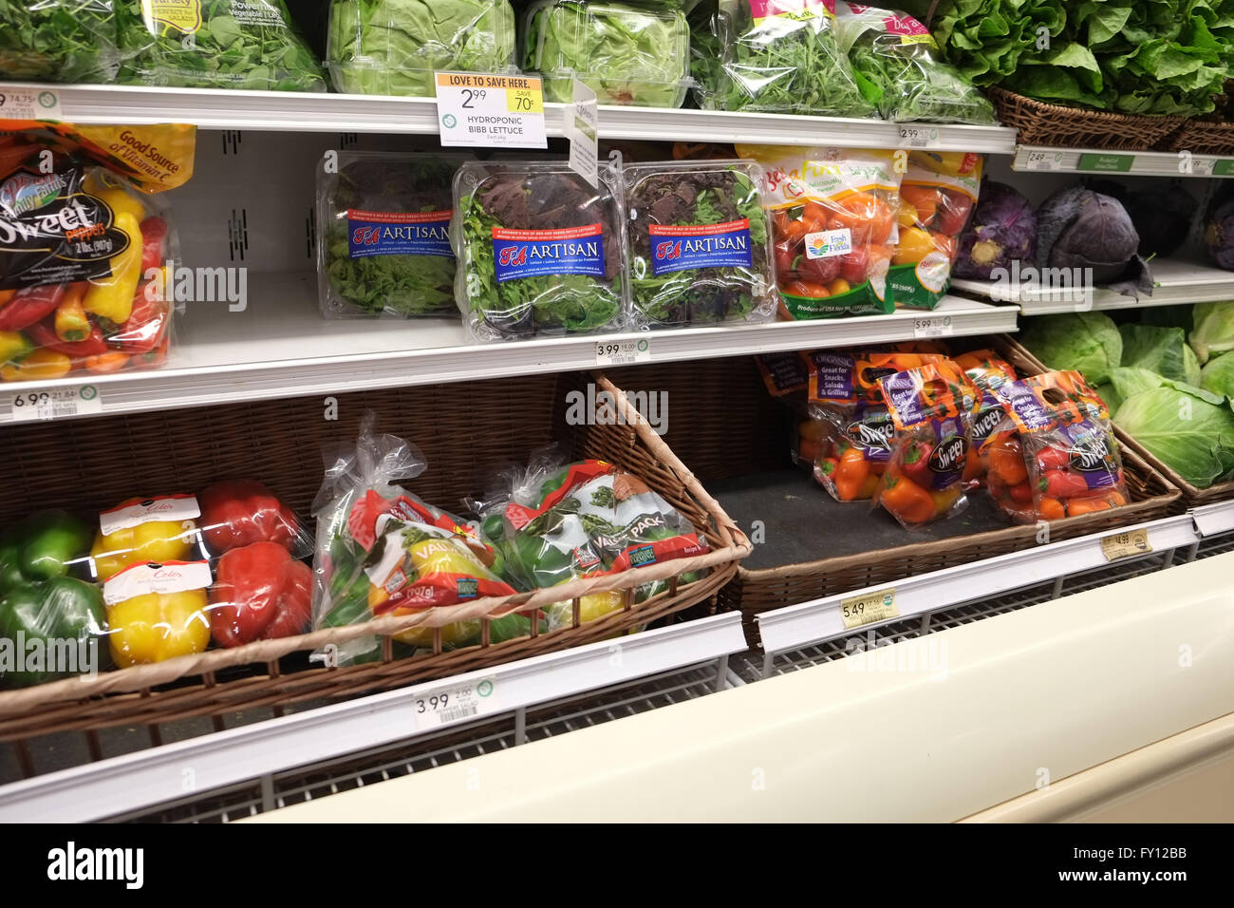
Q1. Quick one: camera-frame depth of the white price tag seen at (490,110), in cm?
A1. 131.0

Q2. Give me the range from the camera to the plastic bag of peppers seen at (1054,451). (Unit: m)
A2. 1.690

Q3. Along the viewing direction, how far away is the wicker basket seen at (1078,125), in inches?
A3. 67.4

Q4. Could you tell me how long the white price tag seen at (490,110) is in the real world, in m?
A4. 0.128

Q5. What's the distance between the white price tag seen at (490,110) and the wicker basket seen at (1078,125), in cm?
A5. 97.0

